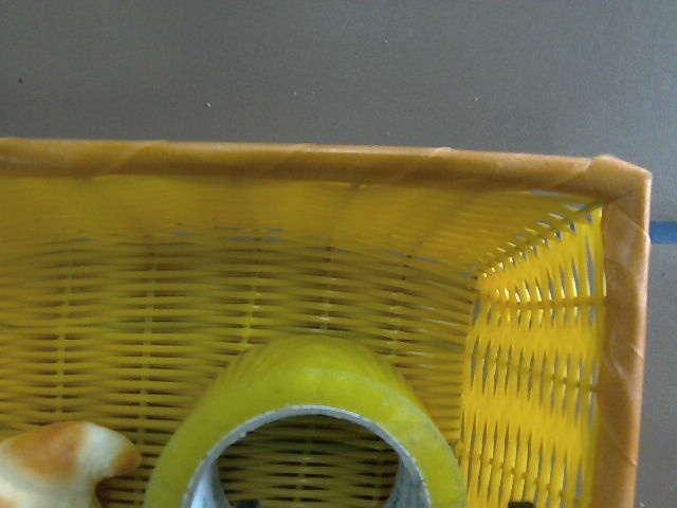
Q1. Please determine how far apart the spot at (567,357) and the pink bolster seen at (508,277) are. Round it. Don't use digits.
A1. Not in view

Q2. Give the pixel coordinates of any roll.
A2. (306,391)

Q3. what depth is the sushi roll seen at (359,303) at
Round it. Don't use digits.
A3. Not found

